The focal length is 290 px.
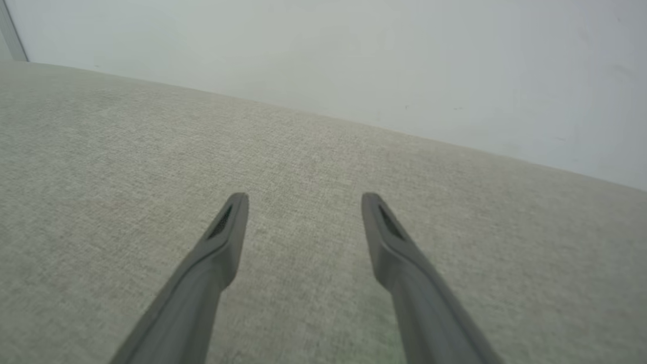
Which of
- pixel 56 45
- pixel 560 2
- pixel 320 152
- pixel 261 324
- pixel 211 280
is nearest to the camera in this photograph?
pixel 211 280

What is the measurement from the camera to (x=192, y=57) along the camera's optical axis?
1.745 feet

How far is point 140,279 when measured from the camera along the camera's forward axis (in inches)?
4.16

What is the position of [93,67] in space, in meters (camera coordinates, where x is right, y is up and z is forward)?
(-0.539, 0.271, 0.625)

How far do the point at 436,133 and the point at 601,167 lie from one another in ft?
0.742

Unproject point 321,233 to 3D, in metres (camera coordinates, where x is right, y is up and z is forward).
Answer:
(-0.001, -0.025, 0.140)

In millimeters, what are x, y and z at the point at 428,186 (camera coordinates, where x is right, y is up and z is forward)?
(67, -3, 190)

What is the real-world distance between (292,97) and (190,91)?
0.698ft

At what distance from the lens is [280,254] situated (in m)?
0.126

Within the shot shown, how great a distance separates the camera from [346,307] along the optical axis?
0.359 ft

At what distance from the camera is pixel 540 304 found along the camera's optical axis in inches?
4.85

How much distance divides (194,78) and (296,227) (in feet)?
1.741

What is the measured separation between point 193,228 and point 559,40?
1.529ft

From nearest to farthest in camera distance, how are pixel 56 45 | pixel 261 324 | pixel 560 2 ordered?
pixel 261 324
pixel 560 2
pixel 56 45

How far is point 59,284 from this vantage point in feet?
0.324

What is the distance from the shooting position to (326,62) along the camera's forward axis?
1.512 ft

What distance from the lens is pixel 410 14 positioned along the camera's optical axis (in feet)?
1.302

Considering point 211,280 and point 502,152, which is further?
point 502,152

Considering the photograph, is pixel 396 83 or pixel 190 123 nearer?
pixel 190 123

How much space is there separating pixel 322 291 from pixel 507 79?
0.422 m

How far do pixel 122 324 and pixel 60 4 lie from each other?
2.693ft

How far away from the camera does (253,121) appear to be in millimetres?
251

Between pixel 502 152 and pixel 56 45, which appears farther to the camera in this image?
pixel 56 45
